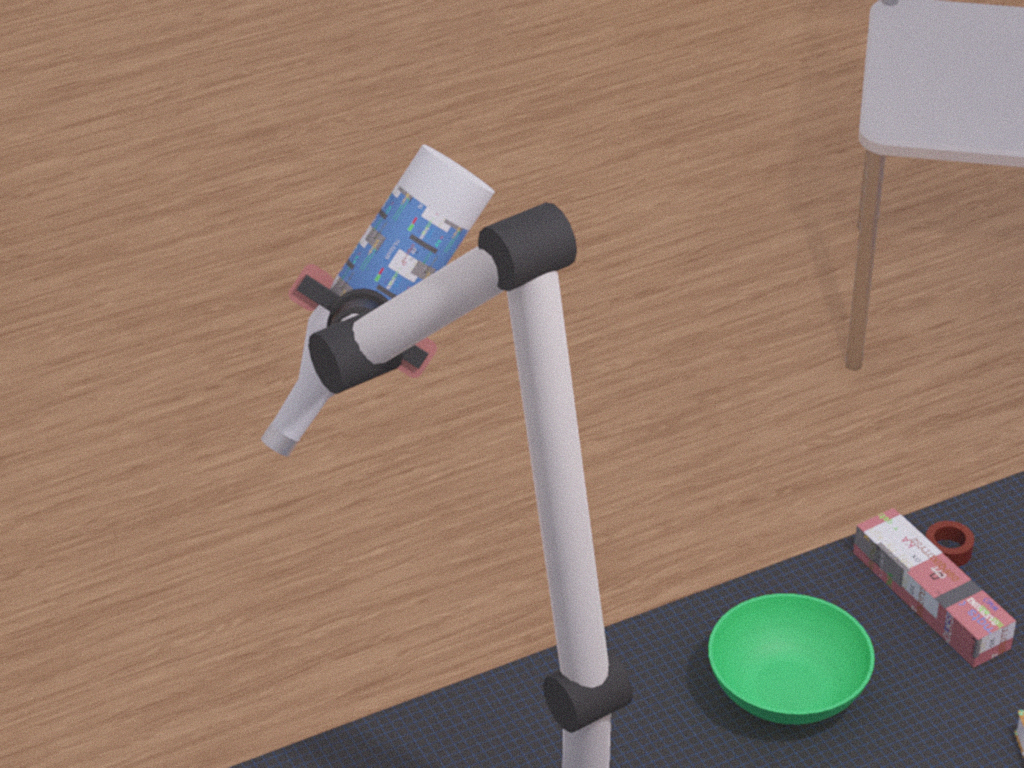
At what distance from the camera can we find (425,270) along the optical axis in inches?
89.03

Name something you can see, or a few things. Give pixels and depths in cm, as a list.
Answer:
- box (934, 587): 248.8 cm
- bowl (791, 658): 246.5 cm

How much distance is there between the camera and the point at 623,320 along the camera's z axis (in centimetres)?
429.5

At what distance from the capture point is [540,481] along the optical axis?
2066 mm

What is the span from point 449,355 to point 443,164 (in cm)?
199.2

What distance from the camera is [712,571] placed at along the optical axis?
3.84 meters

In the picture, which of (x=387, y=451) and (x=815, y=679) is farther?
(x=387, y=451)

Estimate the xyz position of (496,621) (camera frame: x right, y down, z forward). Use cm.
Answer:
(-2.3, 34.8, 376.4)

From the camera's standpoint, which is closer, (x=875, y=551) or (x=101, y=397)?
(x=875, y=551)

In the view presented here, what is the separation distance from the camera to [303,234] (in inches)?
176.30

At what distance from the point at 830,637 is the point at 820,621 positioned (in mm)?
18

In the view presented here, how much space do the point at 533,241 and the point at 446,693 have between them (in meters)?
0.64

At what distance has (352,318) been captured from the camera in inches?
81.14

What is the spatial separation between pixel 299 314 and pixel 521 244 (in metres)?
2.39

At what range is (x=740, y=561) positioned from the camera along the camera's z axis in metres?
3.86

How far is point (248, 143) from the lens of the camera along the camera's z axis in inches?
184.54

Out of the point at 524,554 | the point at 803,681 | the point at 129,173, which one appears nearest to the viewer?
the point at 803,681

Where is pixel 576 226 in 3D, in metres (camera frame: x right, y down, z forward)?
(0.113, -0.275, 4.494)
